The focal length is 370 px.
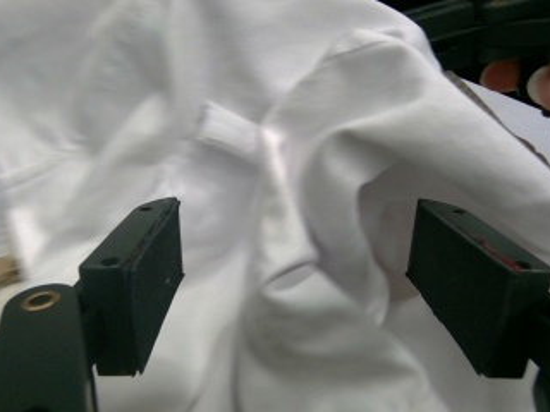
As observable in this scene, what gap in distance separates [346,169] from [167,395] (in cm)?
9.4

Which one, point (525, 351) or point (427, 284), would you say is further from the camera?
point (427, 284)

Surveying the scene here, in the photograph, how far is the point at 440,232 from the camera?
89mm

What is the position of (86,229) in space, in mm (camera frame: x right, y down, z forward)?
(-88, 11, 171)

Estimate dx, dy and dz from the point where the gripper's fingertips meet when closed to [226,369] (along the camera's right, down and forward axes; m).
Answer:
(-0.024, 0.054, 0.025)

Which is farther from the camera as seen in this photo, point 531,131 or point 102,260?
point 531,131

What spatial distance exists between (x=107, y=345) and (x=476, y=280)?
7.4 centimetres

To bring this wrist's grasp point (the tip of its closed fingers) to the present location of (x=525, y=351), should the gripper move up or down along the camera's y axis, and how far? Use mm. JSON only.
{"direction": "down", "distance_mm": 20}

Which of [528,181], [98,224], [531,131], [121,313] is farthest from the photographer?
[531,131]

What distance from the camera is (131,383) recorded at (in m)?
0.12

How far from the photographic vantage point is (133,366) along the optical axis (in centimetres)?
7.1

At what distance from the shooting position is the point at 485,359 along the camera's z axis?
73mm

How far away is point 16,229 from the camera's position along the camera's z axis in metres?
0.17

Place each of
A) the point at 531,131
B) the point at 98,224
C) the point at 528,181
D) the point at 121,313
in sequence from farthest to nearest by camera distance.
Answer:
the point at 531,131 > the point at 98,224 > the point at 528,181 > the point at 121,313

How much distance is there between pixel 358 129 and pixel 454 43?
0.10m

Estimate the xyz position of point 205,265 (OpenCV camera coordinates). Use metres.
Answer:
(-0.030, 0.026, 0.162)

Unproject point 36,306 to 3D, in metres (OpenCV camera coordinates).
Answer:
(-0.040, 0.017, 0.061)

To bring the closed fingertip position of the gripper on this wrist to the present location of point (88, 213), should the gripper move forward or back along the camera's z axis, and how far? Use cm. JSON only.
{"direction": "forward", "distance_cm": 5.9}

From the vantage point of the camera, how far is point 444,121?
9.1cm

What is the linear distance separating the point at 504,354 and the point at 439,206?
0.04 m

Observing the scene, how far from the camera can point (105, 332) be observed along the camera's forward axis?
6.9cm

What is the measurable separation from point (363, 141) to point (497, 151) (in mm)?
31

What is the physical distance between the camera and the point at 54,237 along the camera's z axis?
0.17m

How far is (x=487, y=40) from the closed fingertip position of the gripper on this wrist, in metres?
0.12

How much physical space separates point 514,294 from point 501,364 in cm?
1.5

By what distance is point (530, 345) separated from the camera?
70 millimetres

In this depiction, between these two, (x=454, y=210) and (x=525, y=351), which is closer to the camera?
(x=525, y=351)
